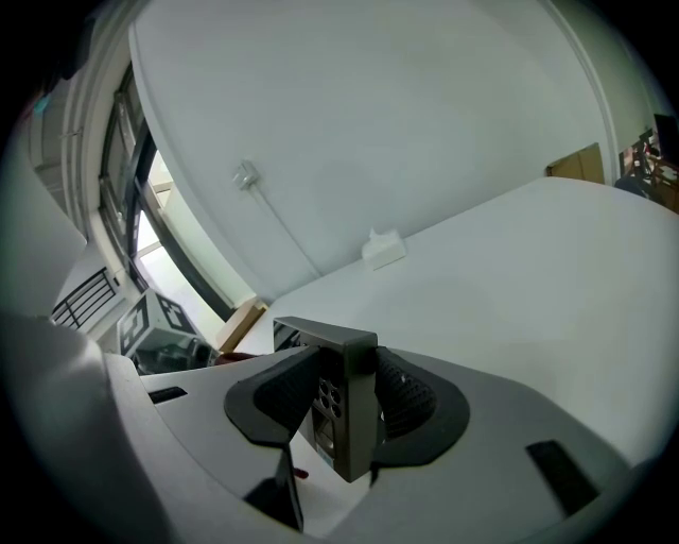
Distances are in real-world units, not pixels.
line length pixel column 263, row 347 to pixel column 487, row 320: 516 millimeters.
pixel column 479, row 339 compared to pixel column 349, row 147, nearer: Pixel column 479, row 339.
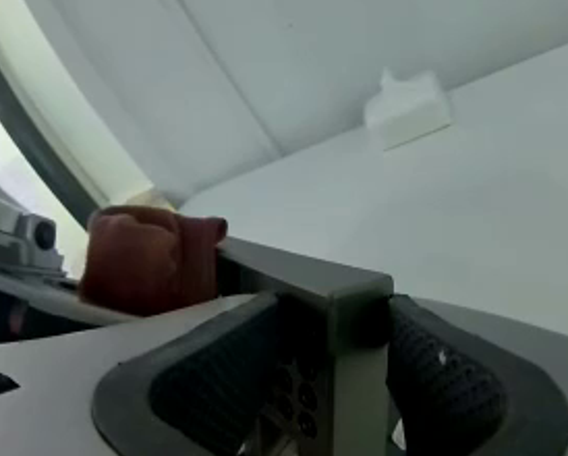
line length pixel column 311, row 423 to pixel column 523, row 158: 265 millimeters.
pixel column 548, row 92 compared to pixel column 446, row 311, nearer: Pixel column 446, row 311.
